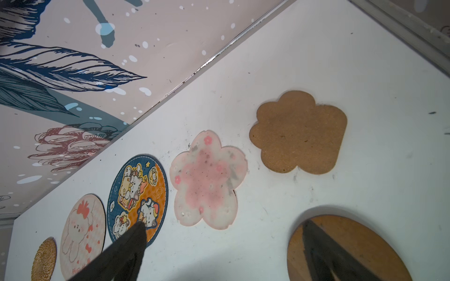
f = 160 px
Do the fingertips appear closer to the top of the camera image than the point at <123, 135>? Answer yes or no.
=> no
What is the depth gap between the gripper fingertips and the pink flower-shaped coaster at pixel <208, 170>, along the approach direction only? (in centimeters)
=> 16 cm
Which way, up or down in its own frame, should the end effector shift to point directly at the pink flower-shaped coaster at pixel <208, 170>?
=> down
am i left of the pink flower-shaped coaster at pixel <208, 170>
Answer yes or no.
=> no
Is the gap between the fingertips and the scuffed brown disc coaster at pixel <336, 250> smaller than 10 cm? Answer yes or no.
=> yes
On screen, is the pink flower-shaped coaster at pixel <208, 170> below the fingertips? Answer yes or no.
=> no
